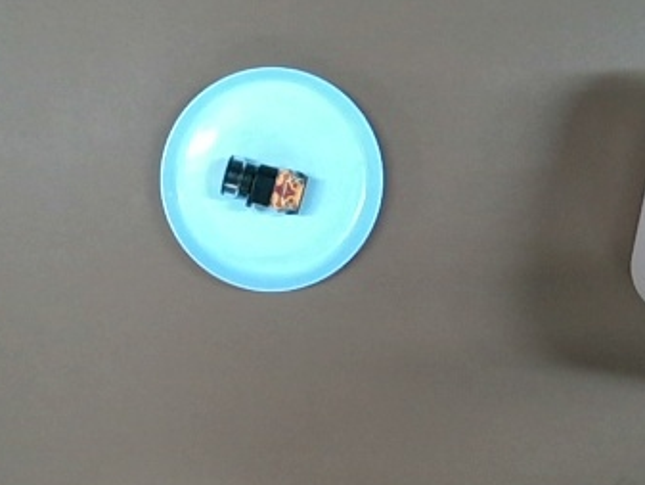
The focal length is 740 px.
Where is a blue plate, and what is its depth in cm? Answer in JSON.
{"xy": [278, 117], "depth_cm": 62.3}
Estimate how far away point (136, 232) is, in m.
0.643
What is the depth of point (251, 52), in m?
0.624
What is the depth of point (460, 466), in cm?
66.5
